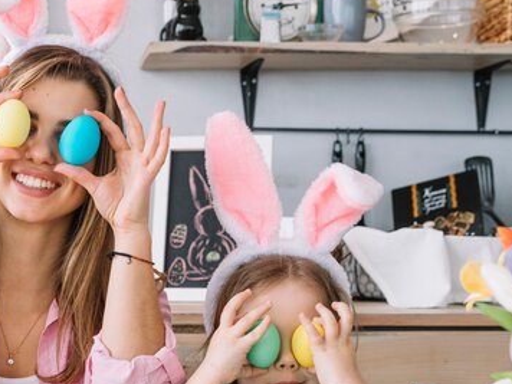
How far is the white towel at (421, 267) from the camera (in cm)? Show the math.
Opposite edges: (345, 244), (500, 249)
True size ≈ 33.6 cm
Size in pixels = sqrt((500 - 345)^2 + (249 - 244)^2) = 155 px
Focal length ≈ 1090 px
Distance = focal length * true size / size in pixels = 1090 * 33.6 / 155 = 236.3 cm
